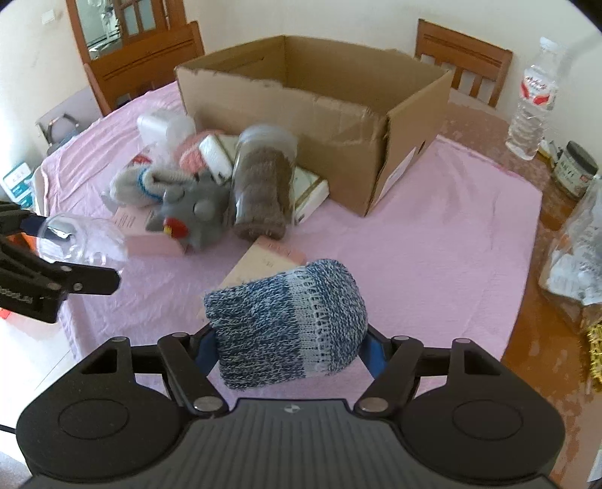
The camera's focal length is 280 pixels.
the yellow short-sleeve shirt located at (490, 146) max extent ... yellow short-sleeve shirt not visible
